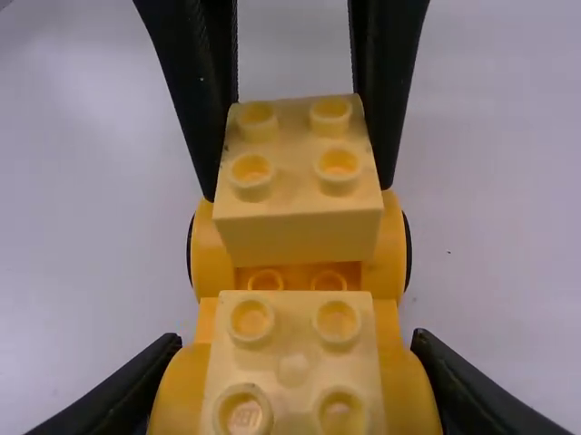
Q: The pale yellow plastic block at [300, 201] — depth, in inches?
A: 2.7
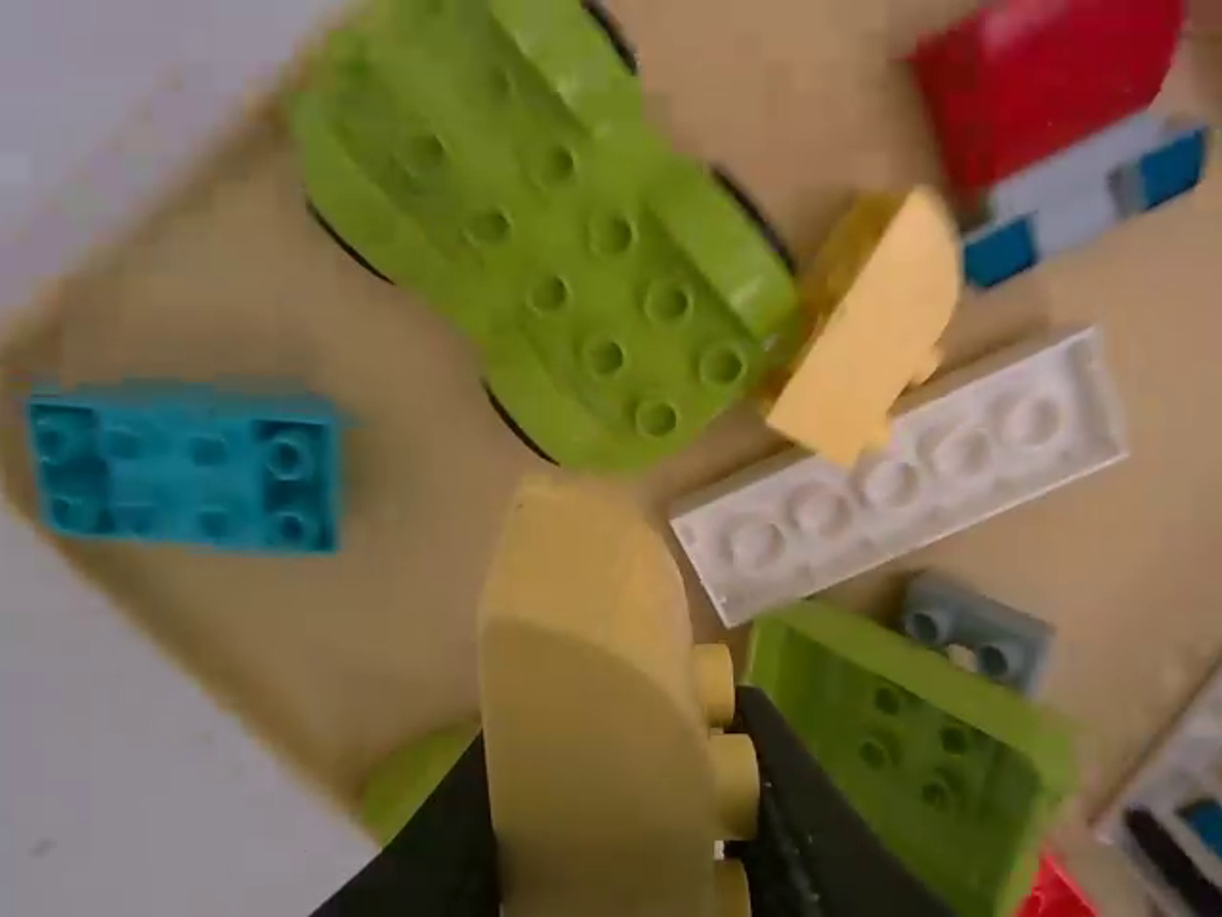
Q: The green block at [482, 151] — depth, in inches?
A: 5.1
